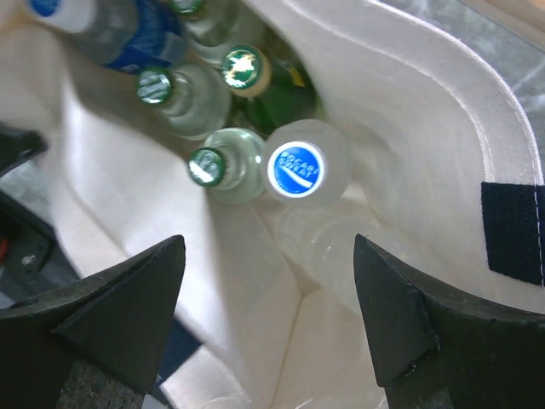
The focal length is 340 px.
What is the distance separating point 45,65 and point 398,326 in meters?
0.254

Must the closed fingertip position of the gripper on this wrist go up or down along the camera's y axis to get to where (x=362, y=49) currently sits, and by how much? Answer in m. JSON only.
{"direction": "up", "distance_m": 0.084}

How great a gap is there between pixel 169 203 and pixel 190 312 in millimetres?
84

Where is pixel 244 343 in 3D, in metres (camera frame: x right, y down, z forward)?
(-0.022, 0.092, 0.218)

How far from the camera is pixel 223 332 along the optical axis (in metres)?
0.201

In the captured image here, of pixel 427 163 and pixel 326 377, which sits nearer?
pixel 427 163

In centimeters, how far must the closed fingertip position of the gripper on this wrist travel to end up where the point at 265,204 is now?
23.5

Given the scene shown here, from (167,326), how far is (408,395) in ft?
0.284

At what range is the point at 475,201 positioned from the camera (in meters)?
0.145

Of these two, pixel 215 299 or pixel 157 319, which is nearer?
pixel 157 319

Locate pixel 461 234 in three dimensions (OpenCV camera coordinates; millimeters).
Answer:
(89, 16, 162)

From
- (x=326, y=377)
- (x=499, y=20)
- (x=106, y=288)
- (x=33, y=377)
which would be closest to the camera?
(x=33, y=377)

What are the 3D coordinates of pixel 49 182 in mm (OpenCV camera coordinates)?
(-154, -13, 222)

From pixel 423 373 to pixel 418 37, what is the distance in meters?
0.114

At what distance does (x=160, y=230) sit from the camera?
236mm

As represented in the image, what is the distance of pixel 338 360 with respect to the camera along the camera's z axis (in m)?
0.224

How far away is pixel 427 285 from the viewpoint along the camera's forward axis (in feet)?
0.291

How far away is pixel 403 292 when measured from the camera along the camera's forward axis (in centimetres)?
8.7

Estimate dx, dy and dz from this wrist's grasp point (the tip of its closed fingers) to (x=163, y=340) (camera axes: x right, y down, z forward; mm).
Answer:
(-37, 32, -26)

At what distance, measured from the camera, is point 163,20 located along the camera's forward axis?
23.7 cm

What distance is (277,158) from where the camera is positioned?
17.6 centimetres

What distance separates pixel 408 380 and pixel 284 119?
0.233m

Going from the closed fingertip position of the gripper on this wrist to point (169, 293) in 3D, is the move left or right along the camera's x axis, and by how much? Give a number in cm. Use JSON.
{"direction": "left", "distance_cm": 3.7}

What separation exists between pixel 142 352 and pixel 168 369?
0.263ft

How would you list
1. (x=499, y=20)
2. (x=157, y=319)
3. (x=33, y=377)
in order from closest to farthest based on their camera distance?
(x=33, y=377) < (x=157, y=319) < (x=499, y=20)

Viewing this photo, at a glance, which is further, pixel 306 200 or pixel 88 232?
pixel 88 232

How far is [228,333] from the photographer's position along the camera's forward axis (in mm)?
206
